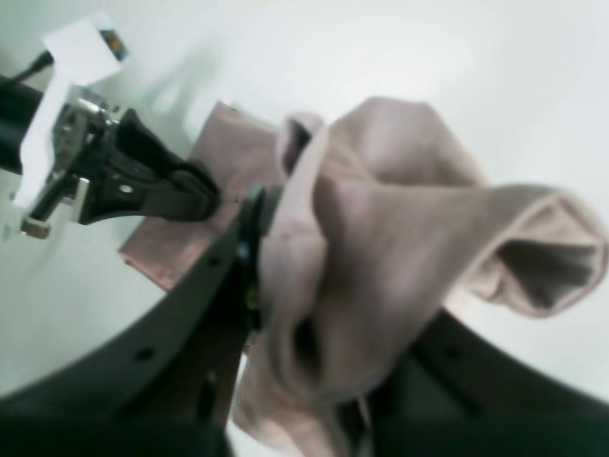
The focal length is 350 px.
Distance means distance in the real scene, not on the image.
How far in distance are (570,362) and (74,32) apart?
0.371 metres

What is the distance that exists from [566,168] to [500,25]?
139 millimetres

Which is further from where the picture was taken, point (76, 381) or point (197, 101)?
point (197, 101)

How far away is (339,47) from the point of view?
0.322 m

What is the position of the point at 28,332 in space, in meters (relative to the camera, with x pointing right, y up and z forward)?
(-0.246, -0.093, 0.304)

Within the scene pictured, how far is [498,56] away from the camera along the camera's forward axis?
30.7cm

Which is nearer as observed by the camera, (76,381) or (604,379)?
(76,381)

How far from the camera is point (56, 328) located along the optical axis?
0.993 ft

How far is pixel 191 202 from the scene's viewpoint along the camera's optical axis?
261mm

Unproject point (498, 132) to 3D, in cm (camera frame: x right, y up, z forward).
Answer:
(16.6, 8.2, 29.9)

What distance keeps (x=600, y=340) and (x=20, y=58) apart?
585mm

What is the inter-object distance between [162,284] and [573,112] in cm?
38.0

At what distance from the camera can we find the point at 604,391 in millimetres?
251

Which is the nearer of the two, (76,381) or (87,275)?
(76,381)

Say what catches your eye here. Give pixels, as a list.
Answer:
- T-shirt [388,241]

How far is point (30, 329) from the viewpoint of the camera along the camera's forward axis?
11.99 inches

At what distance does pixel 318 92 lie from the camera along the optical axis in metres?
0.318

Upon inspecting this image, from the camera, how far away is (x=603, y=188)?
281 millimetres
